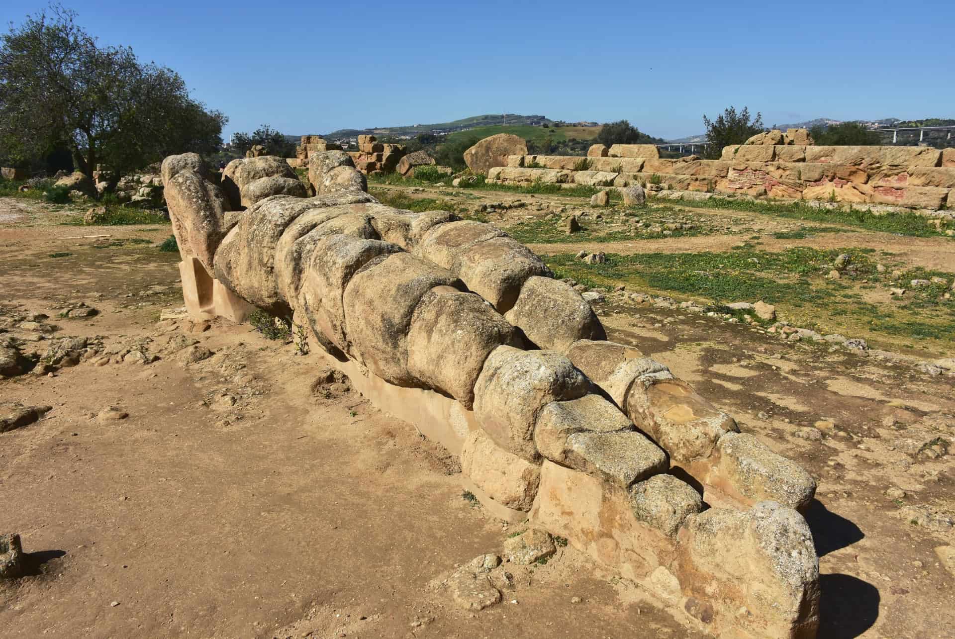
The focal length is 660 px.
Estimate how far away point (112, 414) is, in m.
6.77
